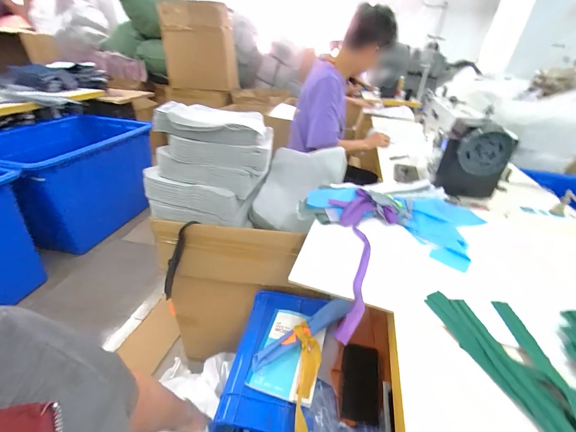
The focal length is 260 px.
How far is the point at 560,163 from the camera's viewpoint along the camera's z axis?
132.7 cm

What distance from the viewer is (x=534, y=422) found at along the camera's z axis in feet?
0.998

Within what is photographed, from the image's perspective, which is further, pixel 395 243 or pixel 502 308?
pixel 395 243

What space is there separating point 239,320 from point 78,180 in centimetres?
135.1

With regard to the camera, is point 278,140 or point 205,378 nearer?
point 205,378

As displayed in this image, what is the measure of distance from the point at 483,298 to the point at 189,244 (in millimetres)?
685

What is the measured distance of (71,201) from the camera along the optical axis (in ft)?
5.005

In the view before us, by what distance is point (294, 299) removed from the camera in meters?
0.784

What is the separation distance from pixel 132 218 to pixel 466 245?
1852 millimetres

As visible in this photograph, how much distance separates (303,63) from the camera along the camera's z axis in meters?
2.347

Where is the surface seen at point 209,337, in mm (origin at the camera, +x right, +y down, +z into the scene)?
(-278, 431, 923)

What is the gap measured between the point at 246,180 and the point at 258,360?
0.439 meters

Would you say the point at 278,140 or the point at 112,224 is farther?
the point at 112,224

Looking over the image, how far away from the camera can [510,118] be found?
1.426 m

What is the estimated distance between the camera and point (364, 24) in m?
0.884

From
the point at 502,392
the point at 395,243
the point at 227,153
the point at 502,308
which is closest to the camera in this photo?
the point at 502,392

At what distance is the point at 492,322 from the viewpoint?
419 mm

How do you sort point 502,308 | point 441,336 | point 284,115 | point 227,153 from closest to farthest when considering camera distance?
point 441,336, point 502,308, point 227,153, point 284,115

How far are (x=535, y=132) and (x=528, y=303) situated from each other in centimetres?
141.1

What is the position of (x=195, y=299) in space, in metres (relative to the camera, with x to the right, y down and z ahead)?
(-0.306, 0.277, 0.859)

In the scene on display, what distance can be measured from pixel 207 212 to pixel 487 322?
2.087ft

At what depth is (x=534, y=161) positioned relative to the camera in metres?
1.391

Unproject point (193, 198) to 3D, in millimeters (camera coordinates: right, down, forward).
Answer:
(-251, -46, 692)
